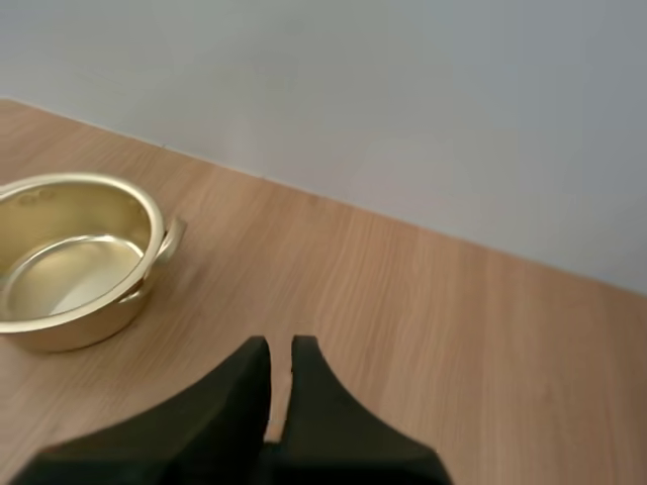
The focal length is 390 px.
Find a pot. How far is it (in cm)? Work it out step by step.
Position in the image: (86, 245)
Edges: (93, 174), (93, 343)
Size in the image = 343 - 174 = 169 px
True size ≈ 14.7 cm
Distance from the camera = focal length * true size / size in the image = 390 * 14.7 / 169 = 33.9 cm
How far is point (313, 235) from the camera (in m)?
0.435
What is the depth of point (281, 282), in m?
0.388
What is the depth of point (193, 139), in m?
0.477
